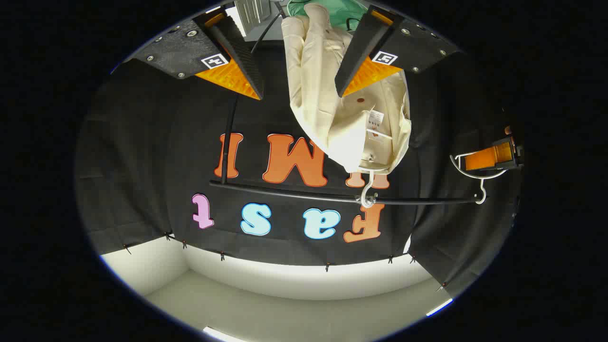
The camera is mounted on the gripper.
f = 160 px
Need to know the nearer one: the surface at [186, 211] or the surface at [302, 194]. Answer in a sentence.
Of the two, the surface at [186, 211] and the surface at [302, 194], the one nearest the camera is the surface at [302, 194].
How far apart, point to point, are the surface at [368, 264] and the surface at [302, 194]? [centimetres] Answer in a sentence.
The distance of the surface at [368, 264] from the surface at [302, 194] is about 127.1 cm.
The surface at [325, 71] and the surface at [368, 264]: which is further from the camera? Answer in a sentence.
As for the surface at [325, 71] and the surface at [368, 264], the farther away is the surface at [368, 264].
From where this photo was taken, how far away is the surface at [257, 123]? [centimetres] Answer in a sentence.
The estimated depth of the surface at [257, 123] from the camera is 86.1 cm.
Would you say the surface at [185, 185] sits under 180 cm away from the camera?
Yep
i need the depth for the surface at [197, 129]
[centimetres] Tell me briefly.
The depth of the surface at [197, 129] is 84.7 cm.
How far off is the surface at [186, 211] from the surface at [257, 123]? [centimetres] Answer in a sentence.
The vector from the surface at [257, 123] to the surface at [186, 211] has a length of 94.2 cm.
